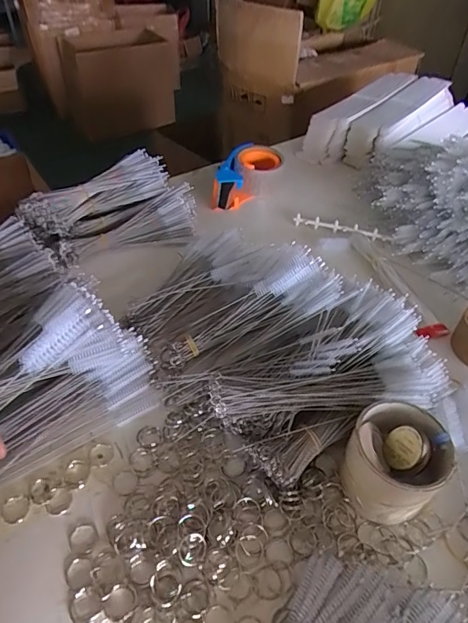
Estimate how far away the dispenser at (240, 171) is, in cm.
78.2
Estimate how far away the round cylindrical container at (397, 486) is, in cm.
39.7
